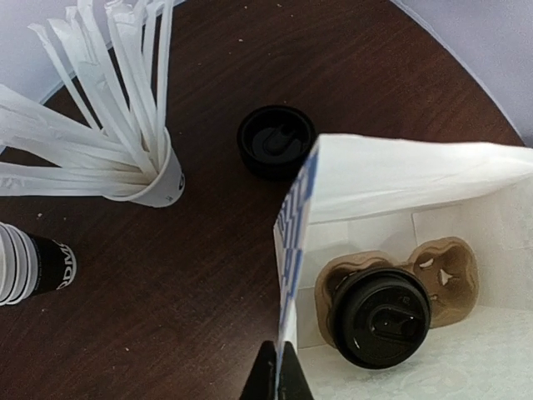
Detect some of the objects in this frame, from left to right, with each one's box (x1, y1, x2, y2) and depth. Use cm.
1. white paper cup: [18, 230, 77, 298]; 25.4 cm
2. white paper cup: [106, 130, 185, 208]; 27.1 cm
3. black cup lid: [237, 105, 316, 180]; 32.6 cm
4. brown cardboard cup holder: [315, 238, 479, 369]; 20.2 cm
5. black cup lid: [328, 268, 431, 369]; 20.4 cm

